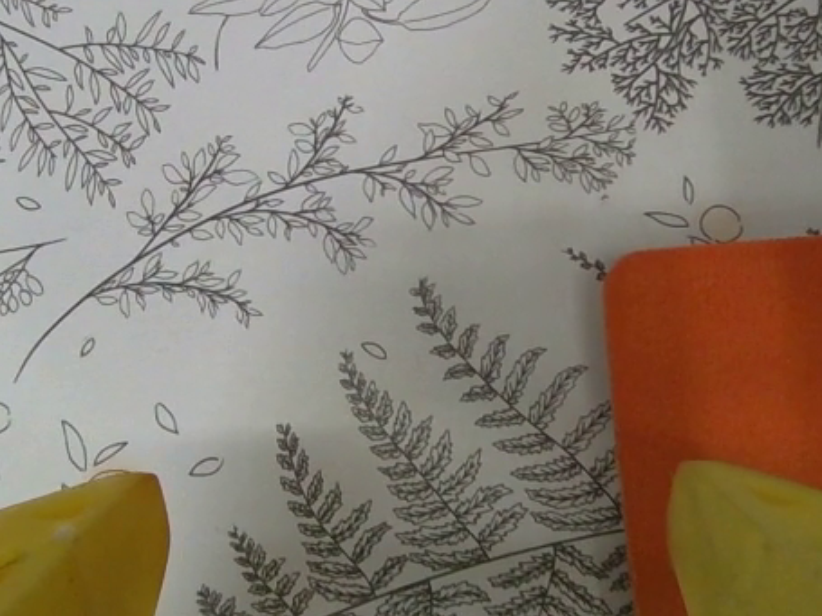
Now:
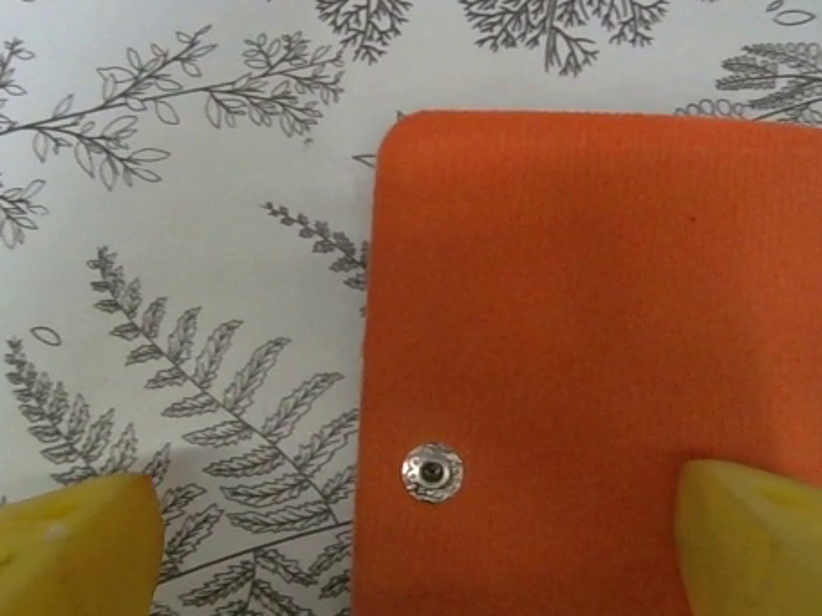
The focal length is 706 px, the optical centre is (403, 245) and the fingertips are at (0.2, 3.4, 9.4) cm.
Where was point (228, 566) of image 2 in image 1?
[531, 556]
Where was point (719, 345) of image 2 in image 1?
out of view
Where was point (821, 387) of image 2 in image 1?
out of view
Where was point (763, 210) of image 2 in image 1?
out of view
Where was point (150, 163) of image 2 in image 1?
[465, 208]
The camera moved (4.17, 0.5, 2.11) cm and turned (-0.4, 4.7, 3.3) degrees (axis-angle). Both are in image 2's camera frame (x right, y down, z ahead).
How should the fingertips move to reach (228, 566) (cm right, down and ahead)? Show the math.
In image 1: (531, 556)
Lens distortion: small
Without the rotation = (531, 556) rotated by (0.4, -4.7, -3.3) degrees = (489, 540)
Parallax in x = 489 − 228 = 261 px
Pixels from centre = 489 − 403 = 86 px
Depth = (focal length × move right − pixels from centre × move ahead) ÷ parallax = (706 × 4.17 − 86 × 2.11) ÷ 261 = (2944.02 − 181.46) ÷ 261 = 2762.56 ÷ 261 = 10.6 cm
Right of the camera = (x − centre x) × depth ÷ focal length = (228 − 403) × 10.6 ÷ 706 = -2.6 cm
Down from the camera = (y − centre y) × depth ÷ focal length = (566 − 245) × 10.6 ÷ 706 = 4.8 cm
Offset = (right, down, depth) − fingertips = (-2.6, 4.8, 10.6) − (0.2, 3.4, 9.4) = (-2.8, 1.4, 1.2) cm
Between the fingers? maybe
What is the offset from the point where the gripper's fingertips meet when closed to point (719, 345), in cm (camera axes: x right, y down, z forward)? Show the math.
In image 1: out of view, so can't triangulate
Depth ≈ 9.9 cm
Right of the camera = (x − centre x) × depth ÷ focal length = (719 − 403) × 9.9 ÷ 706 = 4.4 cm
Down from the camera = (y − centre y) × depth ÷ focal length = (345 − 245) × 9.9 ÷ 706 = 1.4 cm
Offset = (right, down, depth) − fingertips = (4.4, 1.4, 9.9) − (0.2, 3.4, 9.4) = (4.2, -2.0, 0.5) cm
Between the fingers? maybe
